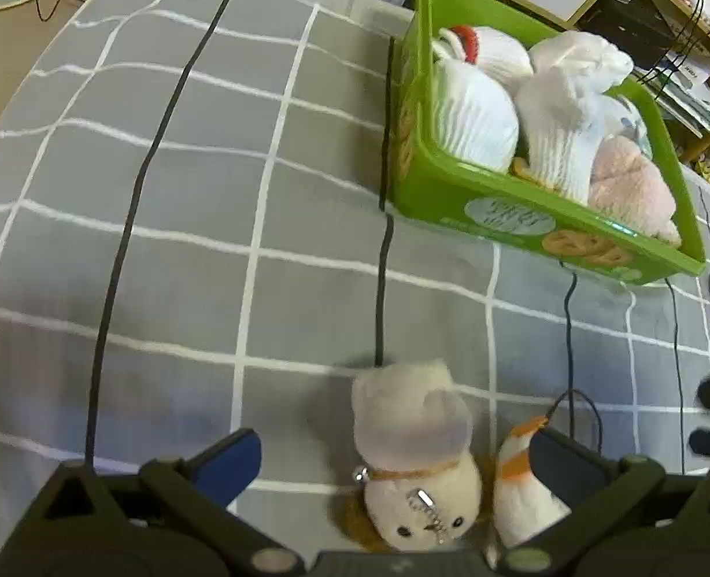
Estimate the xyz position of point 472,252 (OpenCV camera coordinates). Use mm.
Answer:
(72, -23, 259)

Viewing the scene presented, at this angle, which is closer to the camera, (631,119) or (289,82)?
(289,82)

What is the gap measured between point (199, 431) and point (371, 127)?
212 millimetres

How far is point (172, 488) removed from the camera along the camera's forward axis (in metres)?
0.077

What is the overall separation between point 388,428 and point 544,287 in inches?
6.69

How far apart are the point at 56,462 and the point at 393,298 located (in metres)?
0.196

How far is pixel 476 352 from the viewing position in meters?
0.241

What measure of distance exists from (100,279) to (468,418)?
0.186 m

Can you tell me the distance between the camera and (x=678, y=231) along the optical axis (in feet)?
0.934

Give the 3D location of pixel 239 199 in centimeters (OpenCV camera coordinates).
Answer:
(-6.3, -4.9, 22.7)

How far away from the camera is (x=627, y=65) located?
0.251 metres

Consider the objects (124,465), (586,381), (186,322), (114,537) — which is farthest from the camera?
(586,381)

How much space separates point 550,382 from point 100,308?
0.265 metres

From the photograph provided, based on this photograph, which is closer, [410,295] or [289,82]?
[410,295]

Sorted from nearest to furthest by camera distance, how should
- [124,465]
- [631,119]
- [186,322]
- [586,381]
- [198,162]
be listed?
1. [124,465]
2. [186,322]
3. [198,162]
4. [586,381]
5. [631,119]

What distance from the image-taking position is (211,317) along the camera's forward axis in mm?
202

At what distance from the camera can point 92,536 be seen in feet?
0.182

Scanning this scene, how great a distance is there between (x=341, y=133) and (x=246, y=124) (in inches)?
2.39

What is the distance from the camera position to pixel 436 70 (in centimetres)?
23.6

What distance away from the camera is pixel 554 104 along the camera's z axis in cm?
22.9

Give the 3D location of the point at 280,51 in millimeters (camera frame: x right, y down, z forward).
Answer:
(-57, -172, 275)

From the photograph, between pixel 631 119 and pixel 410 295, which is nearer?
pixel 410 295

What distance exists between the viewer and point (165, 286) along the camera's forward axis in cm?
19.9
